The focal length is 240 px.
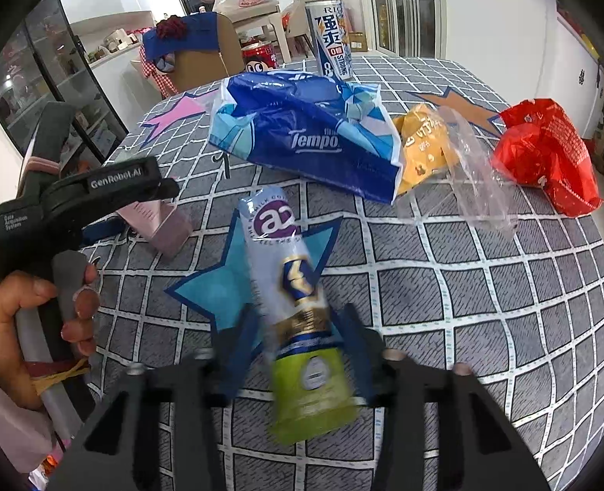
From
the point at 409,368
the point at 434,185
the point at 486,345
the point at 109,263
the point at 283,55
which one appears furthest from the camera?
the point at 283,55

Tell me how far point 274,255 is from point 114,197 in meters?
0.102

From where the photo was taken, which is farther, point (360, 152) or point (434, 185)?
point (434, 185)

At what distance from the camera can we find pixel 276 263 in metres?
0.127

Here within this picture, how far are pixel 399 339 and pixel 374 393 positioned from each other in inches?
2.49

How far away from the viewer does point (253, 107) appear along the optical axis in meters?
0.161

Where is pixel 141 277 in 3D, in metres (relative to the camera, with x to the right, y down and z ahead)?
(-0.140, 0.028, 0.173)

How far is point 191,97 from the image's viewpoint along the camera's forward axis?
0.416 m

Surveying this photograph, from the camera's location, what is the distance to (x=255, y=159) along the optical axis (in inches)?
7.07

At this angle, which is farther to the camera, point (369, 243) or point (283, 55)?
point (283, 55)

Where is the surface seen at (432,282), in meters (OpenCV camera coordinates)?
(0.080, 0.022, 0.130)

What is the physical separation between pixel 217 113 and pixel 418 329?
206mm

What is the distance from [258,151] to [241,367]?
153 mm

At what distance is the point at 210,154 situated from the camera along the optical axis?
0.826 feet

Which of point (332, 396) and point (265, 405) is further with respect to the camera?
point (265, 405)

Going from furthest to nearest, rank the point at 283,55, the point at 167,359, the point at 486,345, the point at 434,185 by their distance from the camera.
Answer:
the point at 283,55, the point at 434,185, the point at 167,359, the point at 486,345

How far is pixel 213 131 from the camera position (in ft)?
0.558

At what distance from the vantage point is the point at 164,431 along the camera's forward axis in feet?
0.339

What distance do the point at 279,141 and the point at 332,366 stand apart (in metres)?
0.153

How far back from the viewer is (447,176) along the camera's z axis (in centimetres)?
17.3

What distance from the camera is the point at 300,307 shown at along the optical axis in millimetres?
114

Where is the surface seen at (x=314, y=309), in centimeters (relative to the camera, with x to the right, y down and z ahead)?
(0.6, 3.1, 11.5)

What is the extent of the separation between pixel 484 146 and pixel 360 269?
0.685ft
